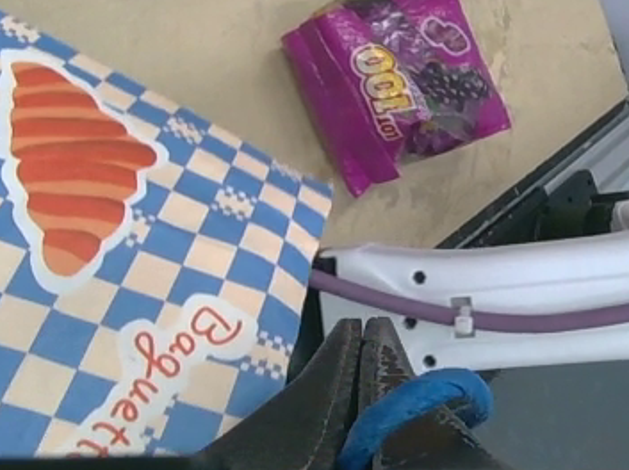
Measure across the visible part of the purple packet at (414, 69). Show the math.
Real size ≈ 13.5 cm
Endpoints: (313, 115), (474, 43)
Apparent size = sqrt((474 - 313)^2 + (115 - 43)^2) = 176 px
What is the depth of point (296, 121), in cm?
51.3
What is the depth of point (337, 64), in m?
0.467
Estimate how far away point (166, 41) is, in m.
0.451
